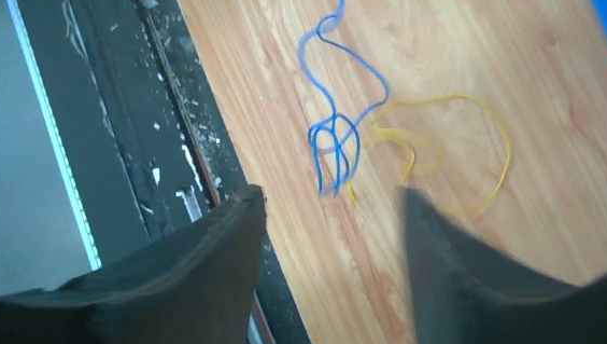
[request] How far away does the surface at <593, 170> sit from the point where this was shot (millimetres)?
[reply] I'd estimate 302 millimetres.
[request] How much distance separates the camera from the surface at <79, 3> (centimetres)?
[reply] Around 45.2 centimetres.
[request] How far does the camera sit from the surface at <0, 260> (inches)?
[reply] 18.6 inches, roughly.
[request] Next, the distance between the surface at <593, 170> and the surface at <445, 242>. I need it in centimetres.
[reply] My estimate is 27.0 centimetres.
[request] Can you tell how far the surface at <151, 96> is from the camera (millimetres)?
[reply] Around 424 millimetres.
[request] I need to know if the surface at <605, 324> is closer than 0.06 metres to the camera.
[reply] Yes
